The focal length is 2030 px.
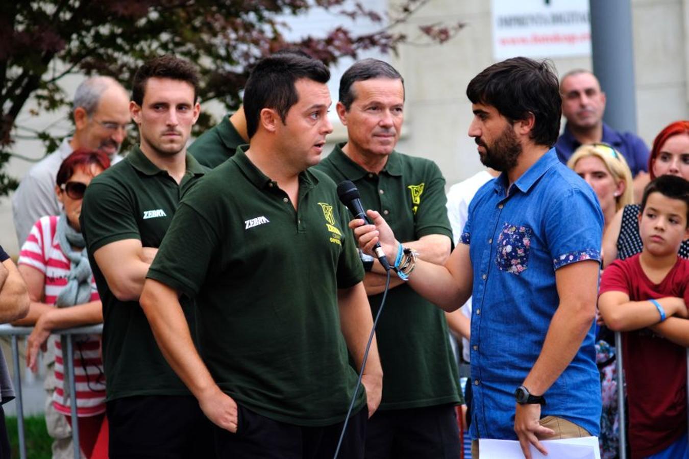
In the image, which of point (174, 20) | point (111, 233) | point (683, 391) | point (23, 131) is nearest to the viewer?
point (111, 233)

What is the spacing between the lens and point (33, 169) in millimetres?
12967

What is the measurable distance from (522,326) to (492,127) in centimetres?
75

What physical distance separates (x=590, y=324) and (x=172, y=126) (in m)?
2.79

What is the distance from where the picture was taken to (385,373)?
9.24 meters

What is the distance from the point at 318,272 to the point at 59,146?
6.90 m

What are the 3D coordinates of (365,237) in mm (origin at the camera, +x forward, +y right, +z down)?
(7405, 77, 31)

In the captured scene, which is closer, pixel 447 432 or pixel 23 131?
pixel 447 432

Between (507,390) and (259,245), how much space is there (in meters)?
1.05

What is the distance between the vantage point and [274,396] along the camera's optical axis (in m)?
7.16

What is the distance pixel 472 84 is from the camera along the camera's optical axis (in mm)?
7465

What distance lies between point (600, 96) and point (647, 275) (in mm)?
5039

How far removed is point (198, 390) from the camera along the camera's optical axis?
23.2ft

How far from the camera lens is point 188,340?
718 cm

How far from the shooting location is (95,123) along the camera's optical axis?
1282 cm

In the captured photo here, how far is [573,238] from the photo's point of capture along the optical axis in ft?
22.9

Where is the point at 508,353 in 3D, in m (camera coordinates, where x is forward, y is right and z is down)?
(7.34, 0.59, 0.45)

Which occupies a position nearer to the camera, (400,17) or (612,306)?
(612,306)

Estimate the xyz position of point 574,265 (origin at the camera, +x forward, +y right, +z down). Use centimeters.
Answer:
(696, 79, 12)

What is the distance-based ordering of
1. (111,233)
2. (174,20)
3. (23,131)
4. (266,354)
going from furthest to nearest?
(23,131)
(174,20)
(111,233)
(266,354)

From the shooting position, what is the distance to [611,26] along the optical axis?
47.6 ft

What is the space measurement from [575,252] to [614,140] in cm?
821

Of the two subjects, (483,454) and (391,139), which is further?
(391,139)
